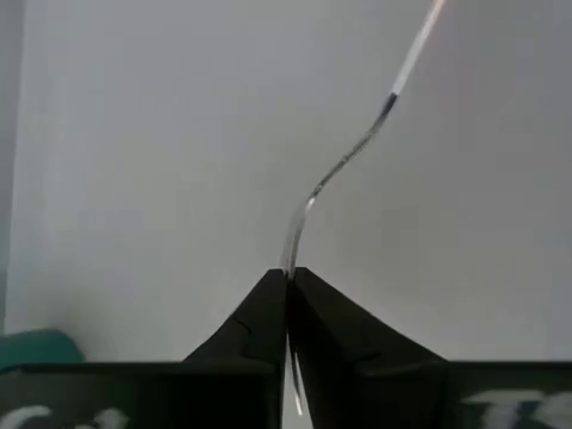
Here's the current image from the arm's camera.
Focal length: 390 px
### How far is the spot at pixel [293, 218] from me, looking through this camera?
1: 0.755 metres
2: 0.460 metres
3: 0.280 metres
4: 0.171 metres
4

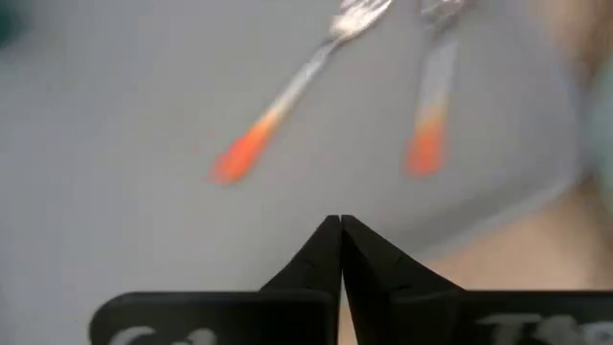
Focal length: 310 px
### How far is the spot at pixel [121, 155] from me, looking through this camera?
1: 0.557 metres
2: 0.345 metres
3: 0.214 metres
4: 0.900 metres
3

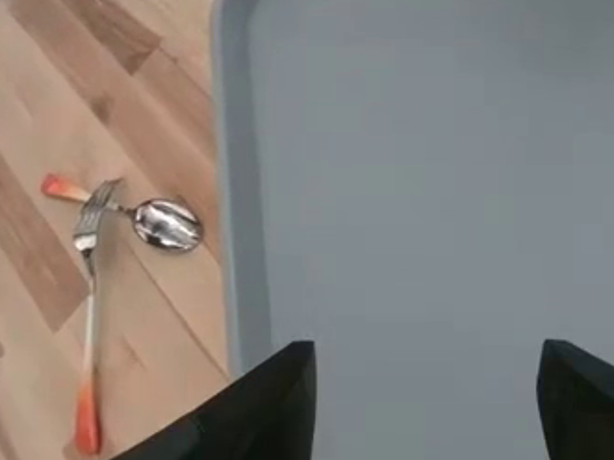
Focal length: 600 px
### How far is the spot at pixel [138, 364] from me, looking through this camera?
1: 0.707 metres
2: 0.429 metres
3: 1.165 metres
2

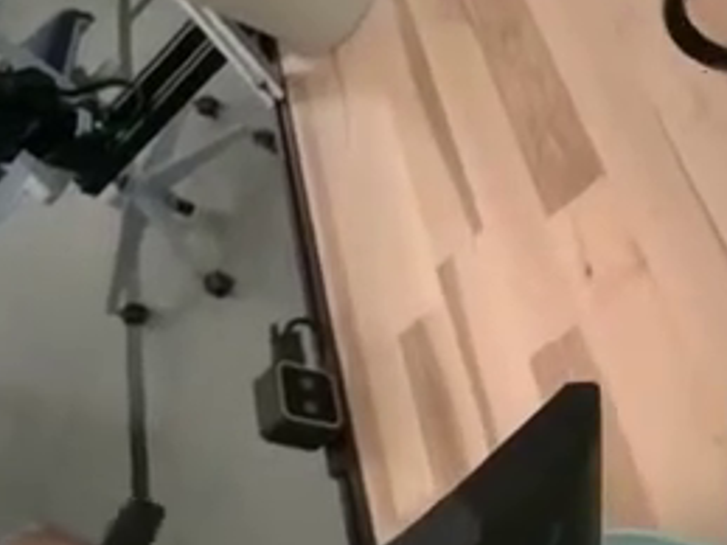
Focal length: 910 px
### How far is the spot at pixel [63, 352] from me, looking through this camera?
1: 3.394 metres
2: 4.856 metres
1

